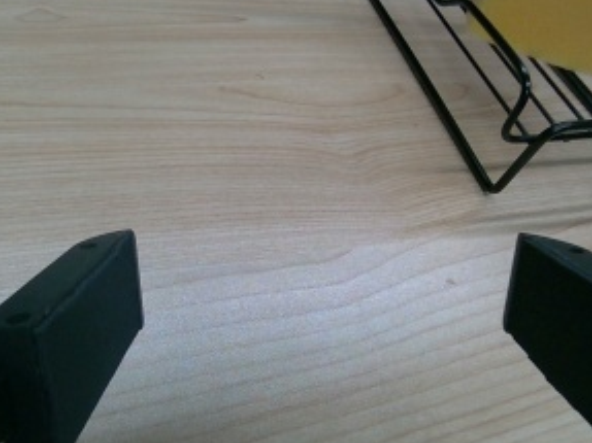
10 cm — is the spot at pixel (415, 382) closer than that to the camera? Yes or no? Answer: no
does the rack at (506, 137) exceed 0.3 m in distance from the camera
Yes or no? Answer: no
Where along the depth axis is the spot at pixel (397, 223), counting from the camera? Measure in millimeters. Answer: 190 mm from the camera.
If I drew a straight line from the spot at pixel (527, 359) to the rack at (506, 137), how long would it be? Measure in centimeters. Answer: Best guess: 9 cm.
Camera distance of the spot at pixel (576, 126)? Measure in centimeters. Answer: It's 18 cm away.
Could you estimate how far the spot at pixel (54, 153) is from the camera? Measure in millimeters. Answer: It's 172 mm away.
